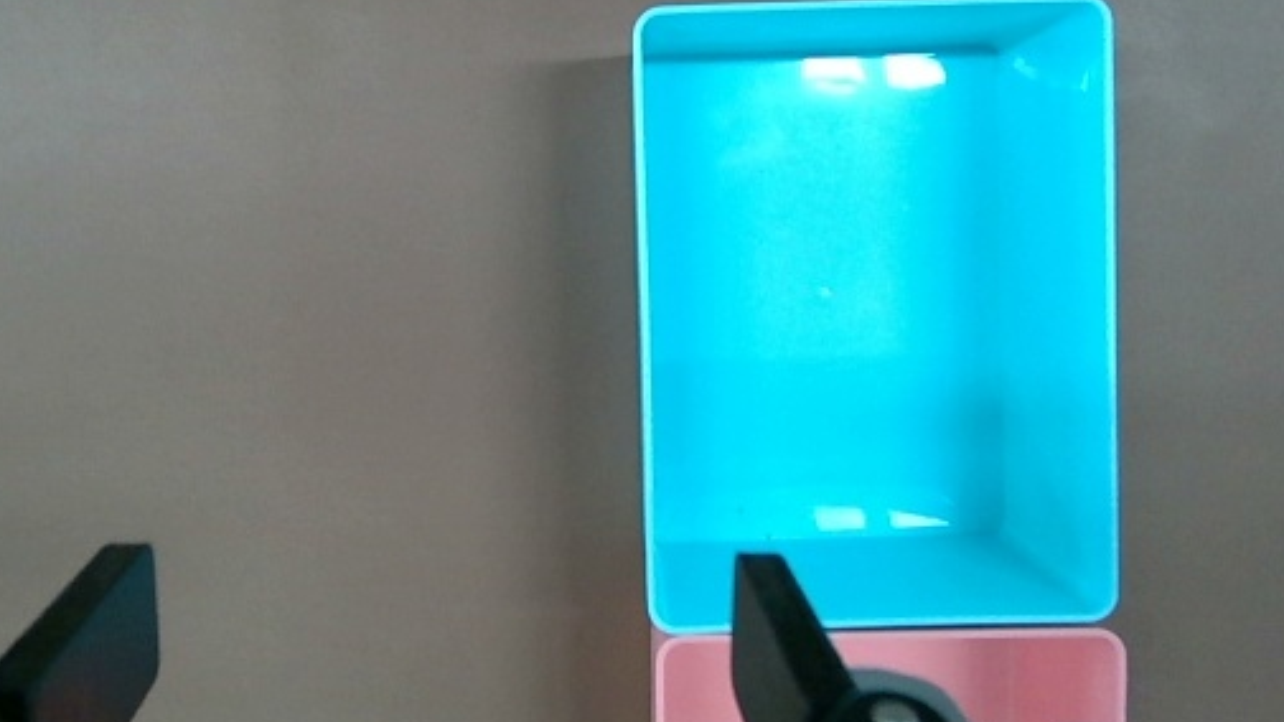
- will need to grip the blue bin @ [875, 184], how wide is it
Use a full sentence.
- For the blue bin @ [875, 184], the width is 24.9 centimetres.
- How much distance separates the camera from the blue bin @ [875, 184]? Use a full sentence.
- The blue bin @ [875, 184] has a depth from the camera of 59.3 centimetres.
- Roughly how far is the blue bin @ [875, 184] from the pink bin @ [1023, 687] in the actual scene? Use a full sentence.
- Going straight from the blue bin @ [875, 184] to the pink bin @ [1023, 687] covers 31.6 centimetres.
